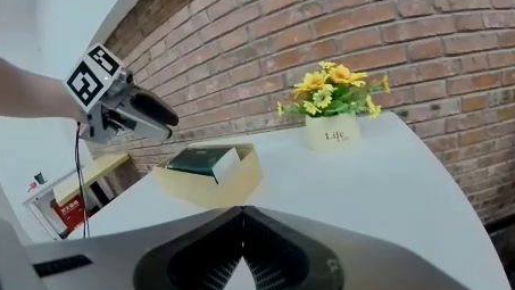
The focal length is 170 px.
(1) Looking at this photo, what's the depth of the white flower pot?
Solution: 34.5 centimeters.
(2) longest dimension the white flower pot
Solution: 11.7 centimeters.
